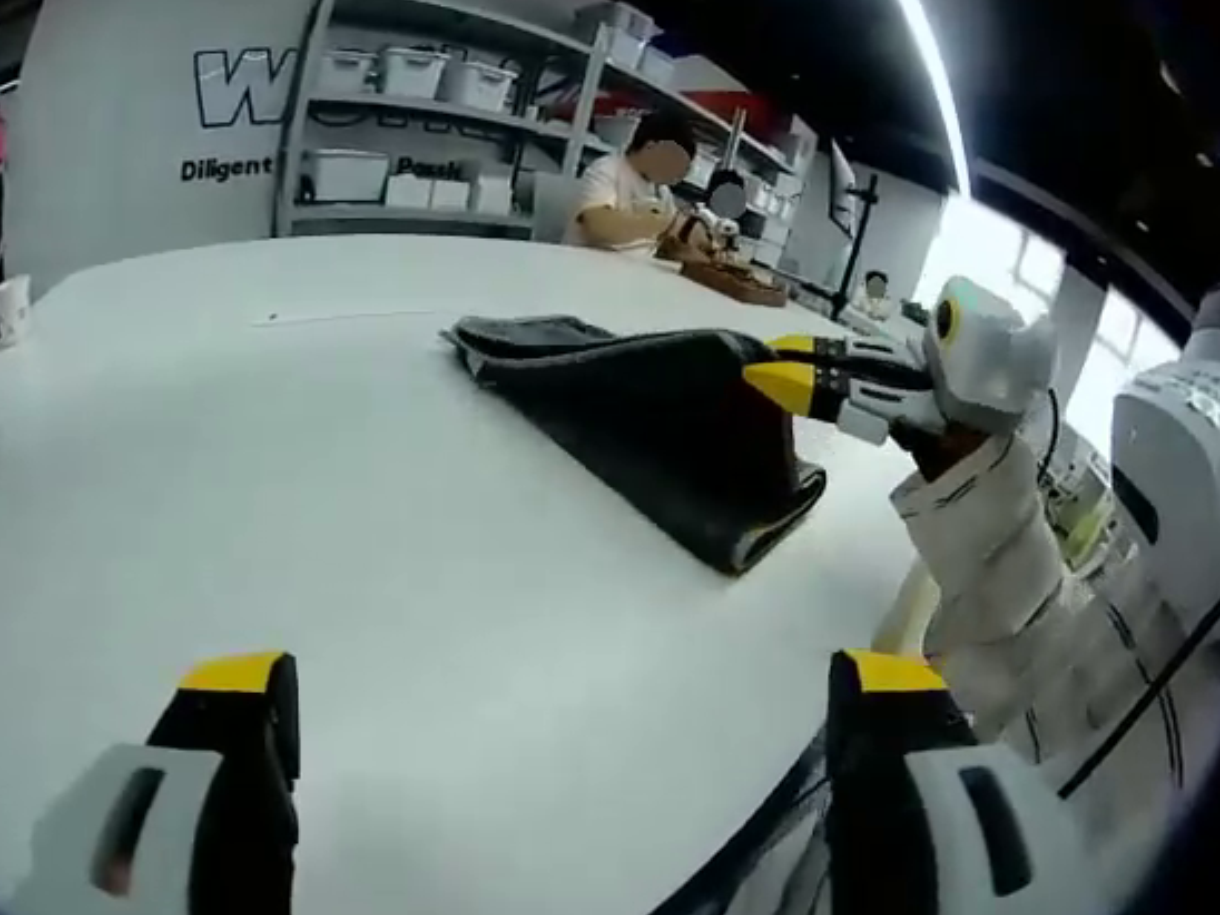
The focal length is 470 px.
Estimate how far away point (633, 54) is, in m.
2.156
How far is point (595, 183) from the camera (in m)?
1.432
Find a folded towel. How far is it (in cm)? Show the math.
Position in the image: (651, 435)
Opposite edges: (587, 470), (698, 330)
Span in the image = sqrt((698 - 587)**2 + (470 - 330)**2) = 179 px
Real span ~ 12.4 cm
Distance = focal length * real span / span in the image = 470 * 12.4 / 179 = 32.6 cm
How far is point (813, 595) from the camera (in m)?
0.270
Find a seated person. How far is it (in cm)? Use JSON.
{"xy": [622, 197], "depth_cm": 146.6}
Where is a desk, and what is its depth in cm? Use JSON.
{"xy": [283, 475], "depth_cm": 25.7}
